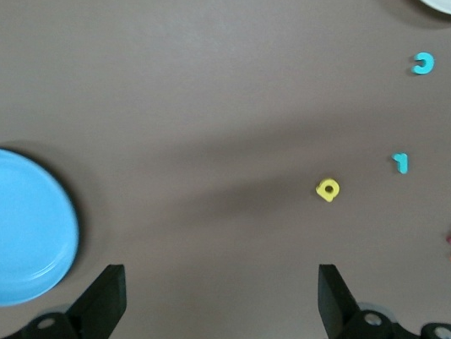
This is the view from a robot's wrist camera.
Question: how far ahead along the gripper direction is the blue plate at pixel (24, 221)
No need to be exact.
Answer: Close to 23 cm.

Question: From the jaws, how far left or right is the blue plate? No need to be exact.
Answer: It comes to 26 cm to the left.

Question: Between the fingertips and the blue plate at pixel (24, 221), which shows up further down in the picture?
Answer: In the picture, the fingertips appear further down.

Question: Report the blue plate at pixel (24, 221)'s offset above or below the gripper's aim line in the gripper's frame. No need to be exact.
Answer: It's 5 cm down.

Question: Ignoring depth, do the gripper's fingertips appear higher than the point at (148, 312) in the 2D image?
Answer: Yes.

